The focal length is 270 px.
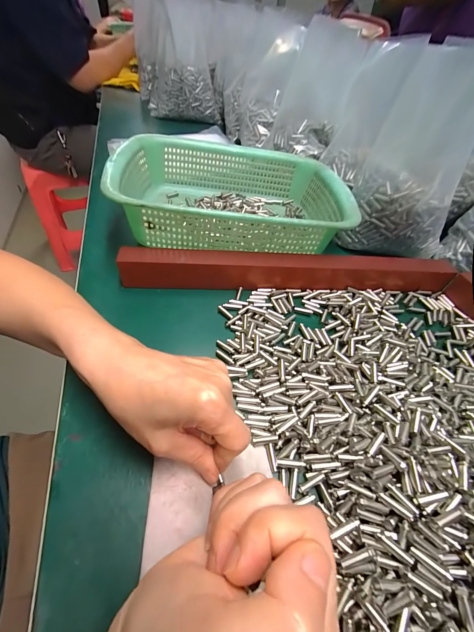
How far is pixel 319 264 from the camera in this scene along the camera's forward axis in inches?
12.36

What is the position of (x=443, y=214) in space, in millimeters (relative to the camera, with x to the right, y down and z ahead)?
(266, -130, 351)

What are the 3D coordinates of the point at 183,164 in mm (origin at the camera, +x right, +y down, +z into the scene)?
(-85, -239, 431)

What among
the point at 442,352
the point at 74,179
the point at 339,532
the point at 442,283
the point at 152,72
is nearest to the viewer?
the point at 339,532

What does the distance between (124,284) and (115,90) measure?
0.89 metres

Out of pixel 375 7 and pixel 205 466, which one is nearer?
pixel 205 466

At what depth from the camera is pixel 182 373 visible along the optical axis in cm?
17.2

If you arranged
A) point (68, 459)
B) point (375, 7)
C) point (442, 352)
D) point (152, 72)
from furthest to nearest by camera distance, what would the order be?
point (375, 7), point (152, 72), point (442, 352), point (68, 459)

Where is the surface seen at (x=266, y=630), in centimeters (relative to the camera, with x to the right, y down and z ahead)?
(0.8, 8.5, 7.4)

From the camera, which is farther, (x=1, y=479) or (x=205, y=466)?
(x=1, y=479)

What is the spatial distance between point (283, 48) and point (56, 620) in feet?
2.65

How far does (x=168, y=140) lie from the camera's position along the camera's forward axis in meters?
0.41

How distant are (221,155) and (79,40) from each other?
29.16 inches

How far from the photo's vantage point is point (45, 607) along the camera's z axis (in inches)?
5.78

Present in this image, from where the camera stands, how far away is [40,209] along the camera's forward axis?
119.8 centimetres

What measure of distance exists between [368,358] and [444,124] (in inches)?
11.72

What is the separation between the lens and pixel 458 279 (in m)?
0.34

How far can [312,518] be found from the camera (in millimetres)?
104

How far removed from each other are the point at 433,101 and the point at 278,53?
37.8 cm

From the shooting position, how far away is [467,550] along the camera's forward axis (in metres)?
0.16

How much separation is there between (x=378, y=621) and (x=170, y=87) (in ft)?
2.94

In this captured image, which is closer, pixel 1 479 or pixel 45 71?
pixel 1 479

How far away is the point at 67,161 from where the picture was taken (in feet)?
3.27
